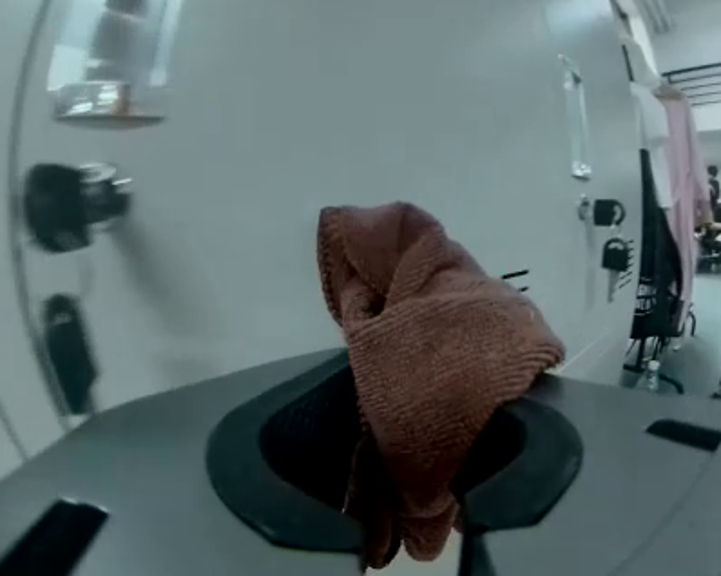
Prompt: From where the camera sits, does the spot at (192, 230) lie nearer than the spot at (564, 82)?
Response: yep

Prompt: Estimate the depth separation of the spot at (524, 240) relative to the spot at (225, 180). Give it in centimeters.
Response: about 6.9 cm

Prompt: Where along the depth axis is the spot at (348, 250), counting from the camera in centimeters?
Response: about 9.8 cm

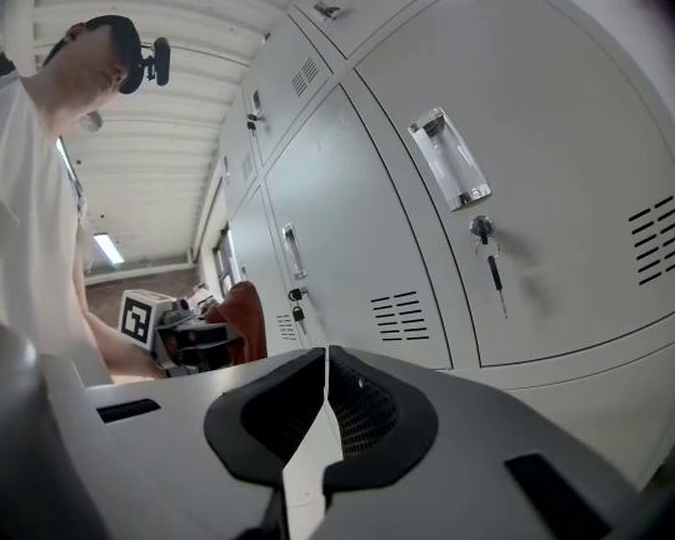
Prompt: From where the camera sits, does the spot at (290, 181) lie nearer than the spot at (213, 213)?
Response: yep

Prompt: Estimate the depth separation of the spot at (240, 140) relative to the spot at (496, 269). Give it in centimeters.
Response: about 34.6 cm

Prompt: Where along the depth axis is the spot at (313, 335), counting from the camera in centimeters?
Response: about 34.9 cm

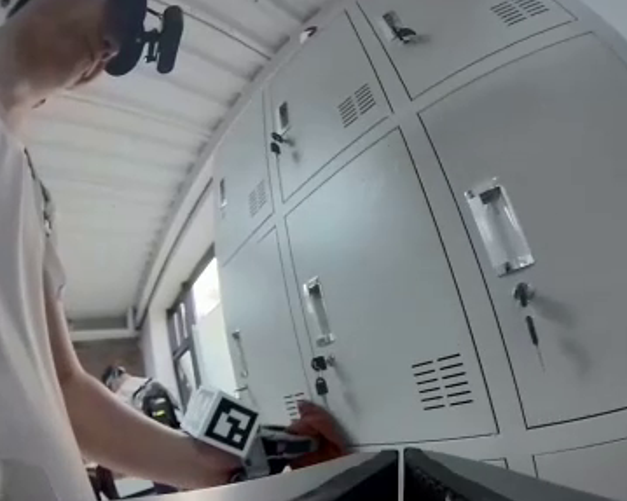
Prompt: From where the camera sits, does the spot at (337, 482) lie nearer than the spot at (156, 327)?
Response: yep

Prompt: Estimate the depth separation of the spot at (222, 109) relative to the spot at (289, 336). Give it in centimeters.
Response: about 150.9 cm

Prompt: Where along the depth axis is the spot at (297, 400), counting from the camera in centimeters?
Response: about 42.2 cm

